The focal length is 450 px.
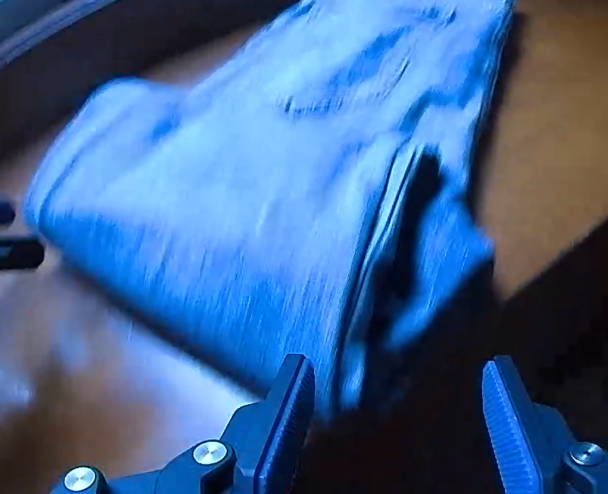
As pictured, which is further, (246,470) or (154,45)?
(154,45)

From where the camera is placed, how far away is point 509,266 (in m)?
0.186

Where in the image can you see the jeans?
(273,177)

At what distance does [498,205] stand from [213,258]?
0.139 meters

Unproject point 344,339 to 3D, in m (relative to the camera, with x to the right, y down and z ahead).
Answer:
(0.013, 0.032, 0.154)

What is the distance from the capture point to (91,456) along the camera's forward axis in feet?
0.643

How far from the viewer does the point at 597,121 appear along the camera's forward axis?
23.3 centimetres

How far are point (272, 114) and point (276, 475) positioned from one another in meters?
0.223

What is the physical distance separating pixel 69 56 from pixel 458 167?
1.348ft

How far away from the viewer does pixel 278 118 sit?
25.8cm

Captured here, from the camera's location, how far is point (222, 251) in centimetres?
18.8

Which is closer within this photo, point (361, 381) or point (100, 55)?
point (361, 381)

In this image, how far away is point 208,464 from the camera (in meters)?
0.074

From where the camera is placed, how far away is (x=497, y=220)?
20.4cm

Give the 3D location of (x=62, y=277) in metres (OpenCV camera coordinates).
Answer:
(-0.168, 0.021, 0.280)

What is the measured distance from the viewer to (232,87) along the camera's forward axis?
0.307 metres

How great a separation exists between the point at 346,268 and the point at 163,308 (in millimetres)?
93

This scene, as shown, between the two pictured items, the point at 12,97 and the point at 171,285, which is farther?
the point at 12,97
